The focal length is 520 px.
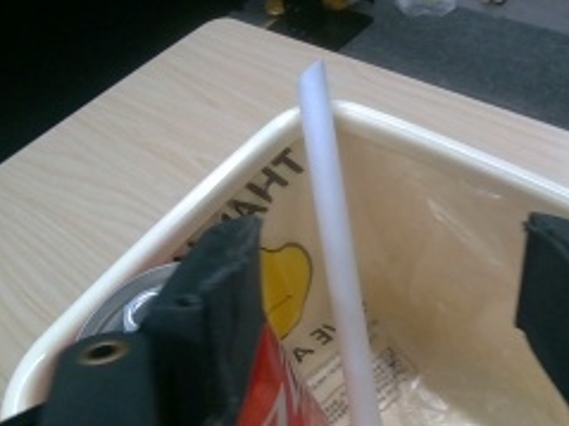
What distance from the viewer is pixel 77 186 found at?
446 mm

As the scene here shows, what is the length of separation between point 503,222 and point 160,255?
121 mm

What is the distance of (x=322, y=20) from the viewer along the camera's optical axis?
174.6 centimetres

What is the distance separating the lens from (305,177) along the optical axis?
0.734 feet

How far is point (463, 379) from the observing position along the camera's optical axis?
262mm

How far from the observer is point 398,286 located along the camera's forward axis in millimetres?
260

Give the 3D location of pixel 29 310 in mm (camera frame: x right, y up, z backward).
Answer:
(-172, -67, -374)

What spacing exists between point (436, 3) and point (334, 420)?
5.801ft

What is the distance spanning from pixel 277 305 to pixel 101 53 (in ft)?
2.441

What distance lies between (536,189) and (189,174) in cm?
30.9

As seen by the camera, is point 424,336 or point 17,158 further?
point 17,158

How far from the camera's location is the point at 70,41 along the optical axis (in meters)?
0.816

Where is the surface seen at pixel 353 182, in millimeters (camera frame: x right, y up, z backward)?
(31, 14, -225)

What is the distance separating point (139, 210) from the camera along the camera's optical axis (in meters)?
0.411

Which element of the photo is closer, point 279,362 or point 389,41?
point 279,362

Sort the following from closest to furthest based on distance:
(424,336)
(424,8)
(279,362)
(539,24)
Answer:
(279,362)
(424,336)
(539,24)
(424,8)

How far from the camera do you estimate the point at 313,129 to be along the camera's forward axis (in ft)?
0.603
